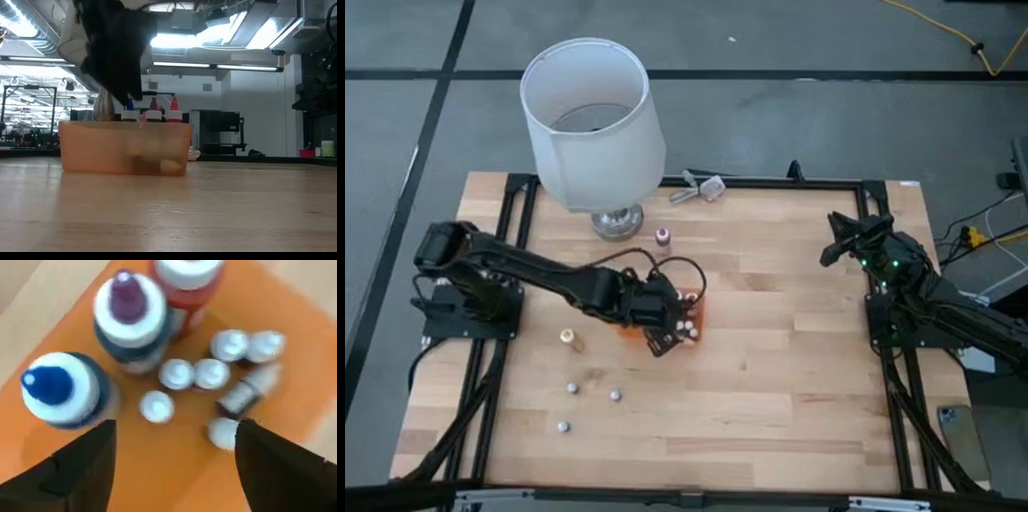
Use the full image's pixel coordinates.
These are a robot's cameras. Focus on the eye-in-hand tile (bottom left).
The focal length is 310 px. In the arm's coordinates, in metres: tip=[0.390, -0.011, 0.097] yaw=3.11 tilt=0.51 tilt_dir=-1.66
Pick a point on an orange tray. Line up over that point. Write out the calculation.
Orange tray: pixel (307, 358)
Going straight down, the gripper lands at: (149, 433)
Error right in the image ≈ 0.111 m
Error up in the image ≈ 0.051 m
Image right, in the arm's axes = (cos(yaw), sin(yaw)) = (cos(3.11), sin(3.11)) = (-1.000, 0.032)
Image up, in the arm's axes = (-sin(yaw), cos(yaw)) = (-0.032, -1.000)
Move = error right × image right + error up × image up = 0.111 × (-1.000, 0.032) + 0.051 × (-0.032, -1.000) = (-0.113, -0.047) m
New position = tip + move = (0.390, -0.011) + (-0.113, -0.047) = (0.277, -0.058) m
Distance to move = √((-0.113)² + (-0.047)²) = 0.122 m
Lined up before the move (within 0.02 m)? 0.122 ≥ 0.02, so no
